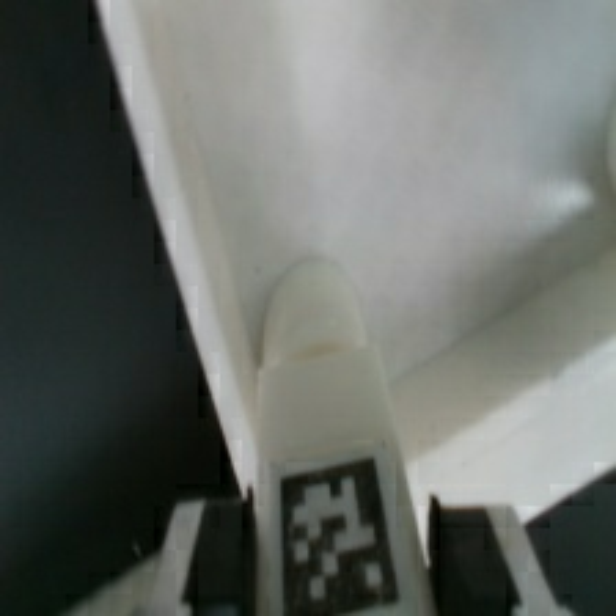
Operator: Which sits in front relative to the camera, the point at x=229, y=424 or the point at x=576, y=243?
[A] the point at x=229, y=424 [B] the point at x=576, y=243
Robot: A
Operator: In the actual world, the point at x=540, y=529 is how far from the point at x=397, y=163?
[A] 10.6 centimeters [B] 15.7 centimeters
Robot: A
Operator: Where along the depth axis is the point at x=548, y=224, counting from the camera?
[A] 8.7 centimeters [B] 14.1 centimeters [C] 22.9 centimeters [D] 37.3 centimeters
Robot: B
